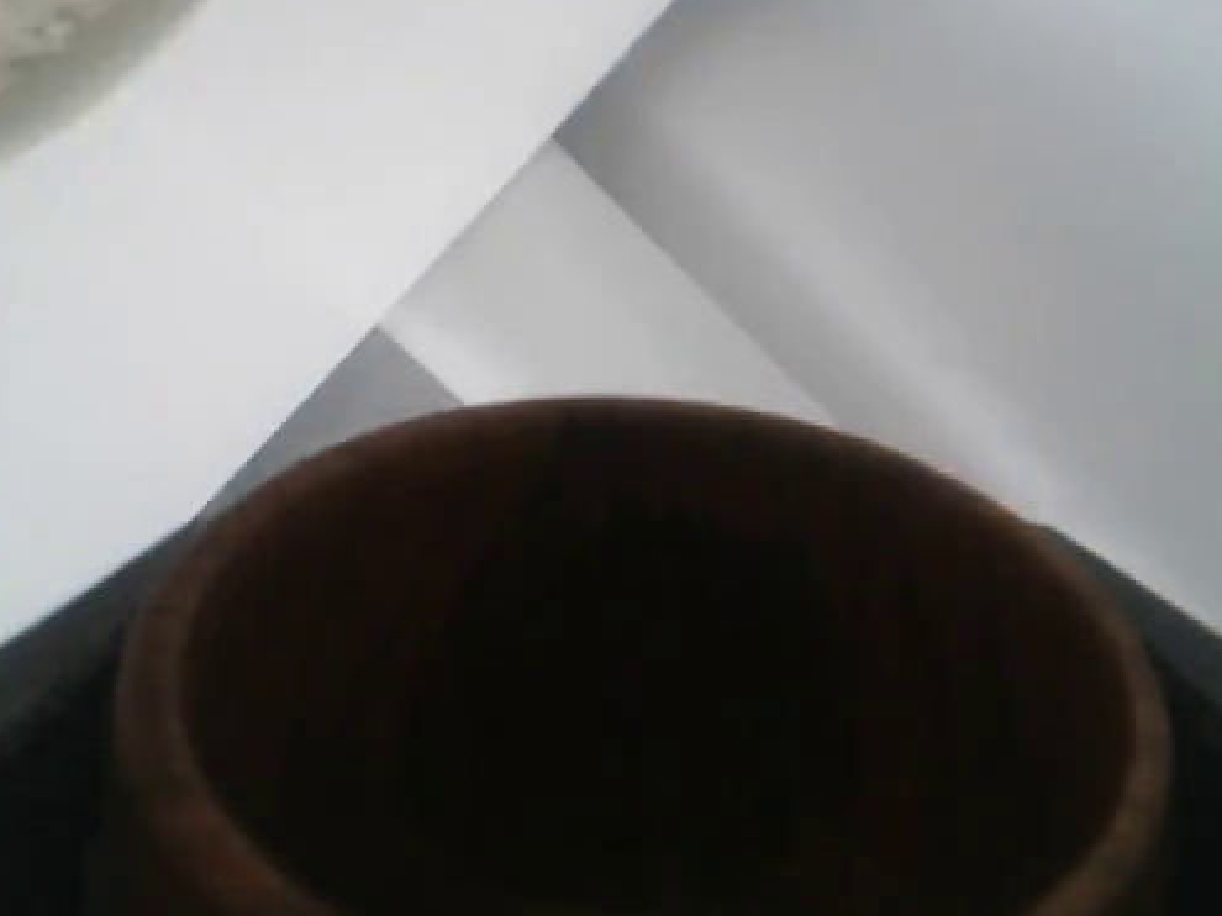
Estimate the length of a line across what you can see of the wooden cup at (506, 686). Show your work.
Real size ≈ 7.3 cm
Endpoints: (117, 686), (1156, 686)
Apparent size = 1156 − 117 = 1039 px
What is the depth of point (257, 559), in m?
0.10
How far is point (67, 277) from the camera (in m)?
0.25
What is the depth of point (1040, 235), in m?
0.39
